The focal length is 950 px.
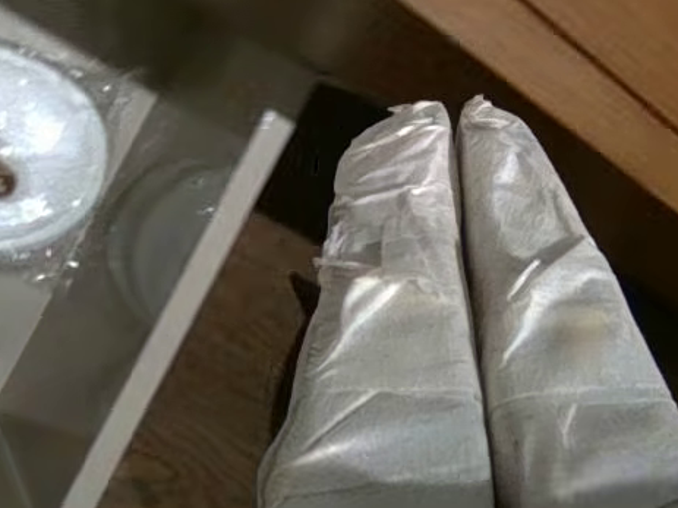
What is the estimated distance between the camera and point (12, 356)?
54.5 cm

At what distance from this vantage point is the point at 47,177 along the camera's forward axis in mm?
440

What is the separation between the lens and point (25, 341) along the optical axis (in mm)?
546

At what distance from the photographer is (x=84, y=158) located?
446mm

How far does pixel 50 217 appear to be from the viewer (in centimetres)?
44.8

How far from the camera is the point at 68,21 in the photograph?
1.510 feet
